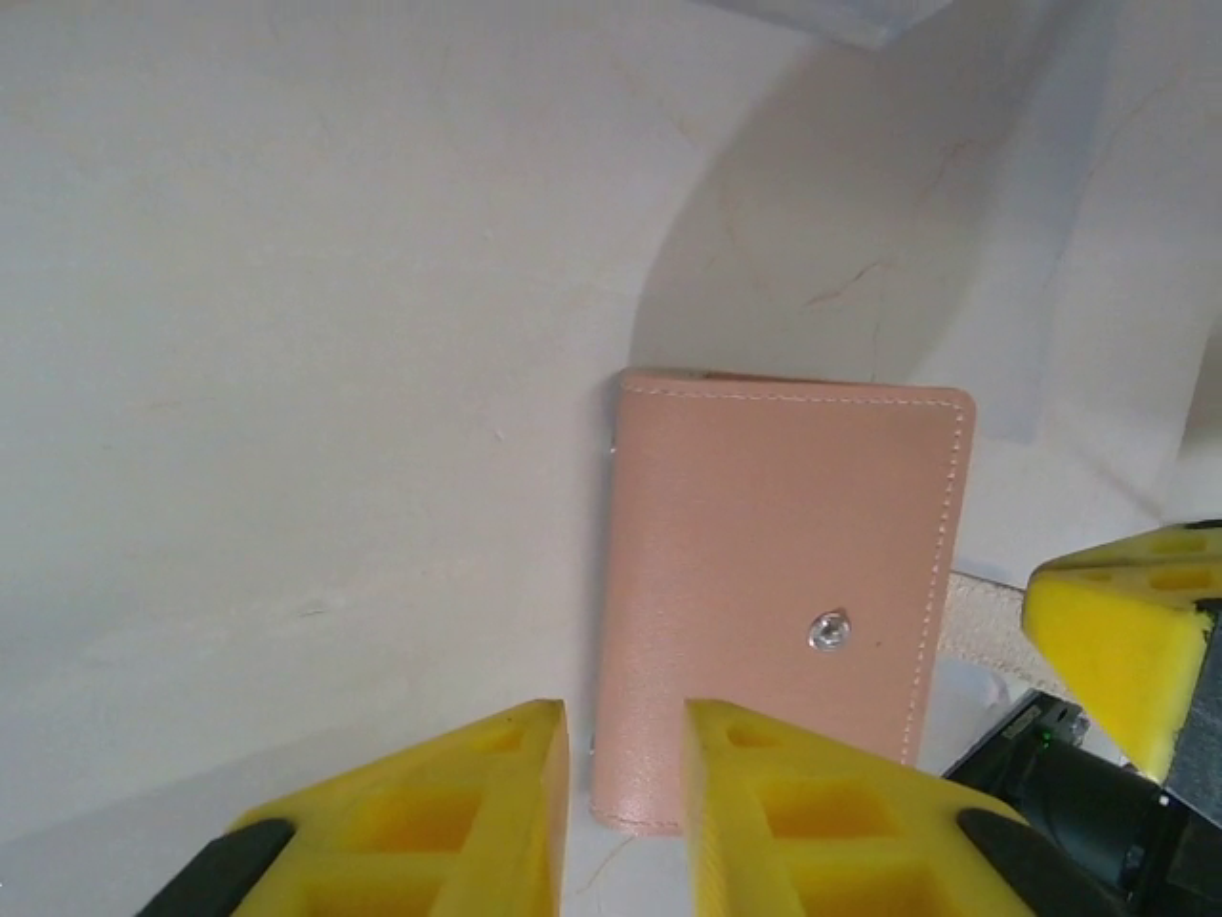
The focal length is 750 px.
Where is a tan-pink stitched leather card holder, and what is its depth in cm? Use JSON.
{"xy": [778, 505], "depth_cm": 15.1}
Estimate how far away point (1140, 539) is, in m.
0.165
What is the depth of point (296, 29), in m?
0.102
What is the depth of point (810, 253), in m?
0.191
